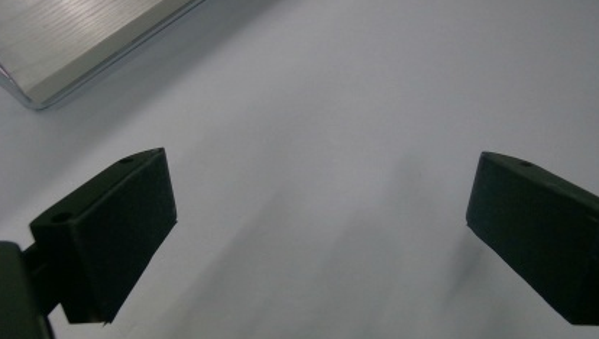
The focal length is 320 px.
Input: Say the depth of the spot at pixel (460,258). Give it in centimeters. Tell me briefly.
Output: Along the camera's viewing axis, the spot at pixel (460,258) is 11.8 cm out.
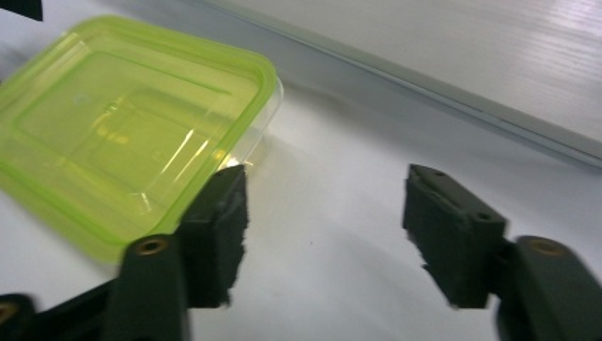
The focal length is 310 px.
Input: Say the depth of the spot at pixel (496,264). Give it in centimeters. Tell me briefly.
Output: Along the camera's viewing axis, the spot at pixel (496,264) is 6.9 cm out.
